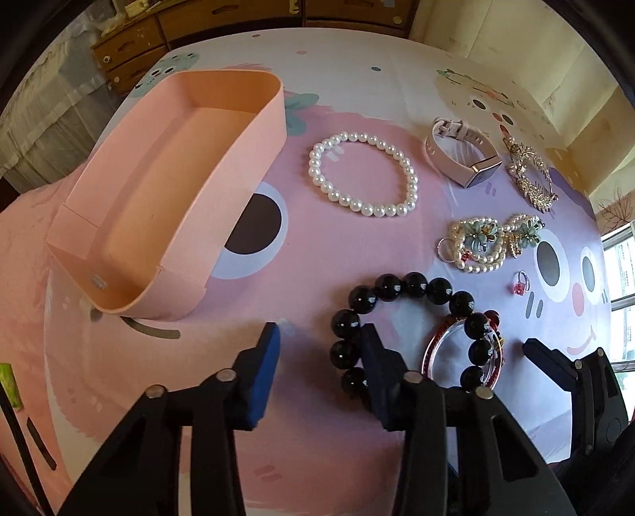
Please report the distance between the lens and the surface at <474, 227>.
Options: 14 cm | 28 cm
14 cm
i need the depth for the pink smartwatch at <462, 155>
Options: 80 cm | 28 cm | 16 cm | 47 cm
16 cm
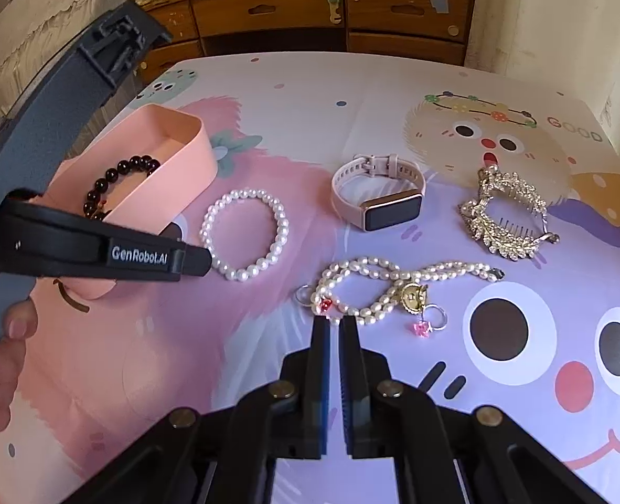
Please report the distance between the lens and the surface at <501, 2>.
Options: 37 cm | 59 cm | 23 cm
37 cm
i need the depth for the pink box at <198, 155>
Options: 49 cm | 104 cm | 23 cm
23 cm
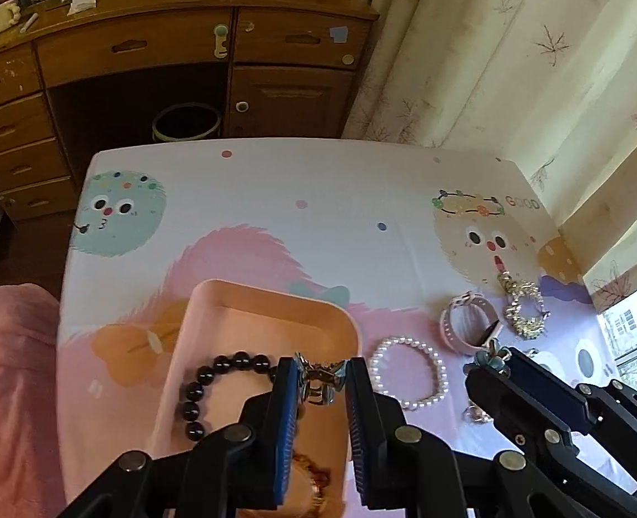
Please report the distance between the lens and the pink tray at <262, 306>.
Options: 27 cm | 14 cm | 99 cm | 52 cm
27 cm
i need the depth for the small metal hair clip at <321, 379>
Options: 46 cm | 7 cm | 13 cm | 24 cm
13 cm
